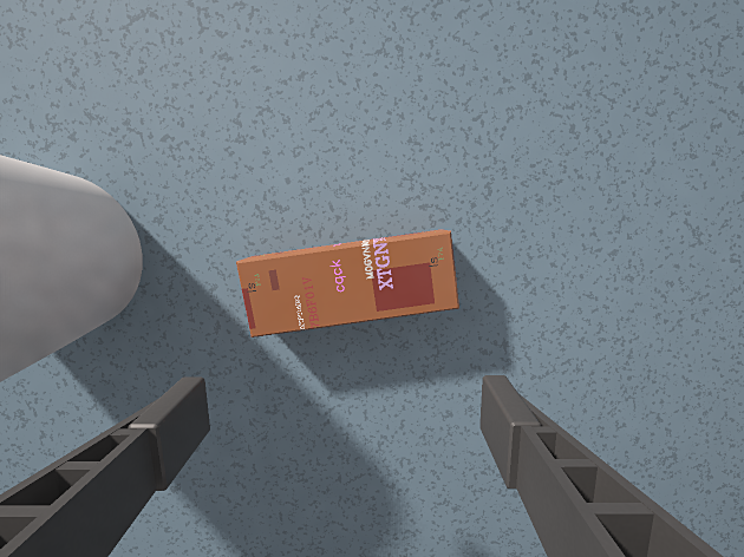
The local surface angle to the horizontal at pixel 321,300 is 0°.
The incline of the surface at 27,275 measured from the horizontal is 85°.
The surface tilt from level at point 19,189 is 85°.
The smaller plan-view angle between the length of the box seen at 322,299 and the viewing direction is 81°.
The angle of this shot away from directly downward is 10°.
